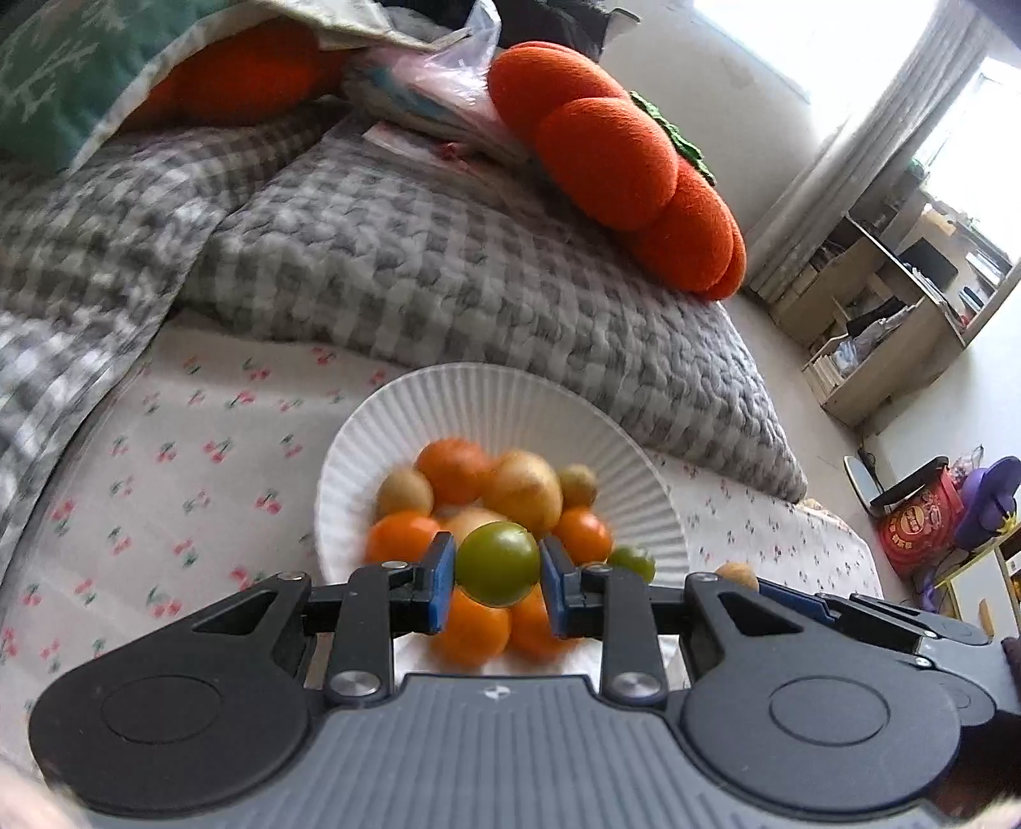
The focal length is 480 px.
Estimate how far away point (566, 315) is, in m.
0.336
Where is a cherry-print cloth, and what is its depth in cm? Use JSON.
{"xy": [182, 493], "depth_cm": 20.7}
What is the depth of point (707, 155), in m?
1.765
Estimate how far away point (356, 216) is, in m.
0.293
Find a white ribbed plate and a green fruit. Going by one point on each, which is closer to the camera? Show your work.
White ribbed plate: at (498, 407), depth ≈ 28.9 cm
Green fruit: at (498, 557), depth ≈ 13.8 cm
Compare the depths: 13.8 < 28.9
Answer: green fruit
